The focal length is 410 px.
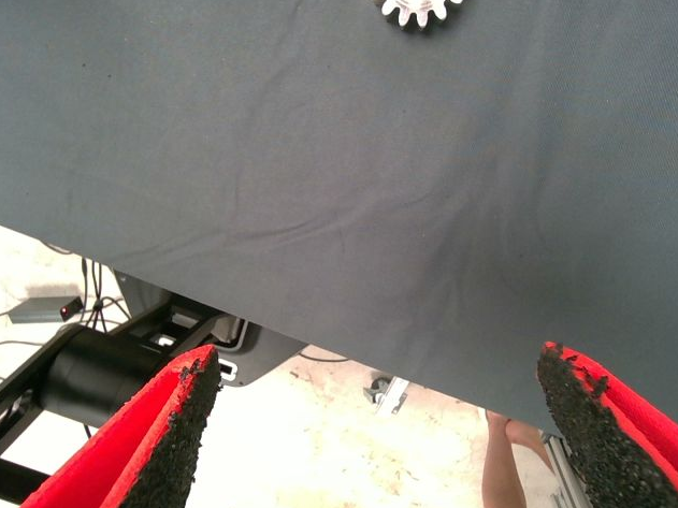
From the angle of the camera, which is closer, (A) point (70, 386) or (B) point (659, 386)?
(B) point (659, 386)

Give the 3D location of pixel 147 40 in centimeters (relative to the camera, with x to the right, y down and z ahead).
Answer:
(-11.5, -12.9, 24.7)

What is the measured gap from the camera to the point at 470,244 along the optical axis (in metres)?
0.279

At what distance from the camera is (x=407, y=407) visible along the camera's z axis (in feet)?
4.749

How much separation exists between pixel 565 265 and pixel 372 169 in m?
0.147

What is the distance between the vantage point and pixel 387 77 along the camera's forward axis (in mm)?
241

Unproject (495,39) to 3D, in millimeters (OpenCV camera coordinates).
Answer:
(87, -119, 223)

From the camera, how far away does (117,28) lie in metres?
0.246

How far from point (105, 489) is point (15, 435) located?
0.610m

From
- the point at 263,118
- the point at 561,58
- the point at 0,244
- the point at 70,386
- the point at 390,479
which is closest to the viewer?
the point at 561,58

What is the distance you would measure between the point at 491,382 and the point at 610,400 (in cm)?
26.1

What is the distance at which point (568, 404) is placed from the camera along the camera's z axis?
0.279ft

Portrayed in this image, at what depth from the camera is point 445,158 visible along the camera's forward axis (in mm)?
257

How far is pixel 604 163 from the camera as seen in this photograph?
24.4cm

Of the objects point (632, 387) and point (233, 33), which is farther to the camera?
point (632, 387)

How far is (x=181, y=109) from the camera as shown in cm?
26.1

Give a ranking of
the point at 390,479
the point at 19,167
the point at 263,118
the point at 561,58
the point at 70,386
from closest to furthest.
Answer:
1. the point at 561,58
2. the point at 263,118
3. the point at 19,167
4. the point at 70,386
5. the point at 390,479

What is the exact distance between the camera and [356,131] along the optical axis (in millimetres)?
256

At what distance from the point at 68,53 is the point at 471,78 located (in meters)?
0.245

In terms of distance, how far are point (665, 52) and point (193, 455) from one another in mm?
287

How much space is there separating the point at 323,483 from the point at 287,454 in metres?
0.190

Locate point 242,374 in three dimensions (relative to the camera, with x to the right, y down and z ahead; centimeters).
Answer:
(-25.6, 31.8, 109.9)

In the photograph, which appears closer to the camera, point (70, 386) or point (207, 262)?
point (207, 262)
